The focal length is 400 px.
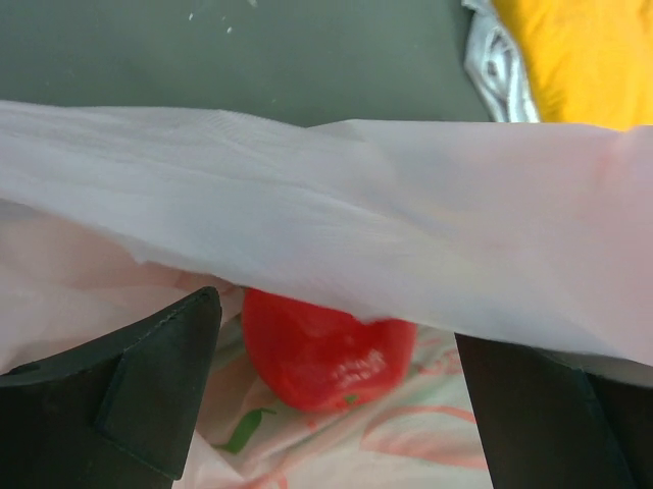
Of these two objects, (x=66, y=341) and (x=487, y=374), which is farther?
(x=66, y=341)

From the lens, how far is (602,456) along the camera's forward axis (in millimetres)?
66

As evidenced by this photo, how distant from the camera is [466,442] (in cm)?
18.4

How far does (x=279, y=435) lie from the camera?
6.51 inches

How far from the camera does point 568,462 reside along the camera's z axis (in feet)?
0.244

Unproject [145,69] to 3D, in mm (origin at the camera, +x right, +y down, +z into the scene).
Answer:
(-99, -93, 209)

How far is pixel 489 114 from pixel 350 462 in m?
0.277

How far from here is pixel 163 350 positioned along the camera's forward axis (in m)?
0.102

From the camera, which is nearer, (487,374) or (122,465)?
(122,465)

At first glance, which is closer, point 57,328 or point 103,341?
point 103,341

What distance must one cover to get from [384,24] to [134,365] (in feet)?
0.891

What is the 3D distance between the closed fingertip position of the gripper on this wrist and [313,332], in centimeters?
1.9

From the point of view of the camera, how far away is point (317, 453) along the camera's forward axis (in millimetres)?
169

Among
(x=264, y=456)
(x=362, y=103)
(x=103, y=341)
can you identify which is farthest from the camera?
(x=362, y=103)

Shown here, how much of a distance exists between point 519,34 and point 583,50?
2.34 inches

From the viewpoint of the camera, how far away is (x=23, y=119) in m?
0.181

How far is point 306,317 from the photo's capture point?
0.158 metres

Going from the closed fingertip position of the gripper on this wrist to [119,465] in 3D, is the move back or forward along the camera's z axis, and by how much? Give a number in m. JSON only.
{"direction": "back", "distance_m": 0.067}

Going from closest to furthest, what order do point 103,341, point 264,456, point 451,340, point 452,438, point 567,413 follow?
point 567,413
point 103,341
point 264,456
point 452,438
point 451,340

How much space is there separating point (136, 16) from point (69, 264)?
13.2 cm

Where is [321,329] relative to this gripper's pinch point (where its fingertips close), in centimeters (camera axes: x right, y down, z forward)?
(-0.5, 1.4, 0.8)

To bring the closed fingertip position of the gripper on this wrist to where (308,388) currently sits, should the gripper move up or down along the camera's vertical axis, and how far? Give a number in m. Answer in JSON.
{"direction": "down", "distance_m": 0.036}

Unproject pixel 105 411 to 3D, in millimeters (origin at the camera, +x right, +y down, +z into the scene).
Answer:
(-44, 32, 77)

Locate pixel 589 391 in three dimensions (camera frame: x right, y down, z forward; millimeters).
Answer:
(44, 25, 68)

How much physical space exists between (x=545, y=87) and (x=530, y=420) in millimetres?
281

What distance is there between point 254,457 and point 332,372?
0.048 m

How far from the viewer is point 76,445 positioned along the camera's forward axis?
0.227ft
